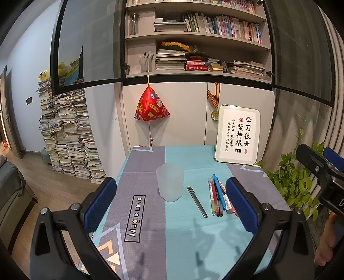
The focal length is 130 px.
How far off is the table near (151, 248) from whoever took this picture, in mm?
Roughly 224 mm.
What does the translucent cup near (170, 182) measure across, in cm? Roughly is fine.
Probably around 7 cm.
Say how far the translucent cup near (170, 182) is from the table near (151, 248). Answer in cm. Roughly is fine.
Around 18 cm.
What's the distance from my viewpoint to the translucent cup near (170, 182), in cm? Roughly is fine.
Around 32 cm.
